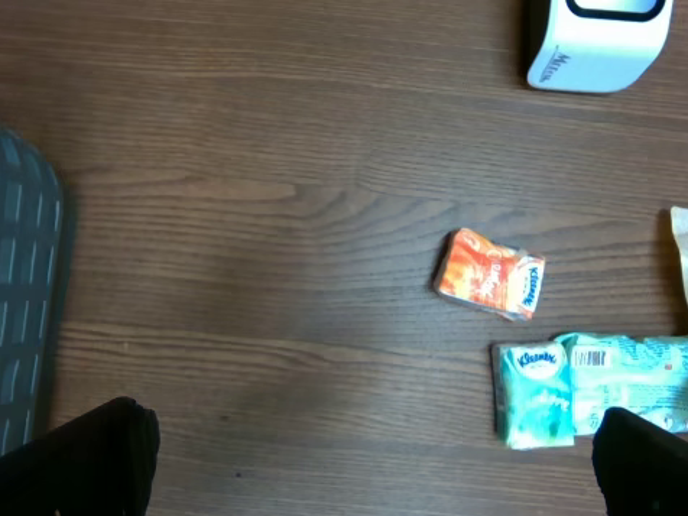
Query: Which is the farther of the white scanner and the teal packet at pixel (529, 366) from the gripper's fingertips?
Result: The white scanner.
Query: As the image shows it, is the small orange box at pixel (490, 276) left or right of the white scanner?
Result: Left.
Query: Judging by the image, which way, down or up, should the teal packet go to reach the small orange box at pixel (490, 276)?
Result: Up.
